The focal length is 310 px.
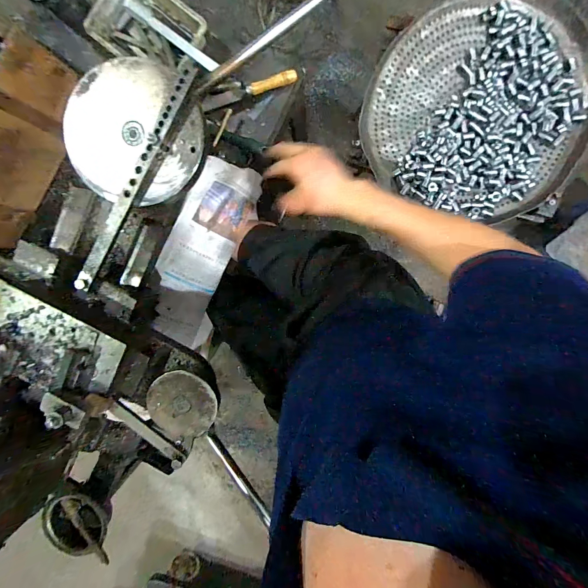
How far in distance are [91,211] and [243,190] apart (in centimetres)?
24.3

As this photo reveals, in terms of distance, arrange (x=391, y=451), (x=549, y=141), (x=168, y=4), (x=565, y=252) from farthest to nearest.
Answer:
1. (x=565, y=252)
2. (x=549, y=141)
3. (x=168, y=4)
4. (x=391, y=451)

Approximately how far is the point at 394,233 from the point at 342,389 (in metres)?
0.281

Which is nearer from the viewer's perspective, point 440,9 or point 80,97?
point 80,97

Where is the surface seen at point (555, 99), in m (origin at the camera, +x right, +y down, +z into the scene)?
(0.450, -0.336, 0.528)

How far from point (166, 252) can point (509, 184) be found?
0.632 m

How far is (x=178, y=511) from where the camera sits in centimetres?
149.5

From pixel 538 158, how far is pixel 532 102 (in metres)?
0.094

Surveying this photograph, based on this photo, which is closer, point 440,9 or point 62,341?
point 62,341

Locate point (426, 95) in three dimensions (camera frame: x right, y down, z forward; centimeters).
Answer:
(24.2, -36.4, 56.1)

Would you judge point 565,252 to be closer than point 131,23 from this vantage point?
No

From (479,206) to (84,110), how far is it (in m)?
0.655

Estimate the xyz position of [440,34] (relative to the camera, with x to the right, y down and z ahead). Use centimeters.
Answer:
(25.6, -45.3, 53.6)

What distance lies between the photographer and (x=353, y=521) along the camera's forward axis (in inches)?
16.70

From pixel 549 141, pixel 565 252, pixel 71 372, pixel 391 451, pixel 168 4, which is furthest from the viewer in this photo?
pixel 565 252

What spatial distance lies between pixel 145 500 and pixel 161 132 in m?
1.632

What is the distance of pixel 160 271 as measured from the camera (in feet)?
1.798

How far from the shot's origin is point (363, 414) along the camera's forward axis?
491mm

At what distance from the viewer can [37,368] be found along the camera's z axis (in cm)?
41.1

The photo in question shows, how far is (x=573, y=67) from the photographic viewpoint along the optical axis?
1.710 ft

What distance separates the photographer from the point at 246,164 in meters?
0.550

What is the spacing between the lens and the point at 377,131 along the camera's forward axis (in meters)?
0.574

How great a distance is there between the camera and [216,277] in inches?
23.45
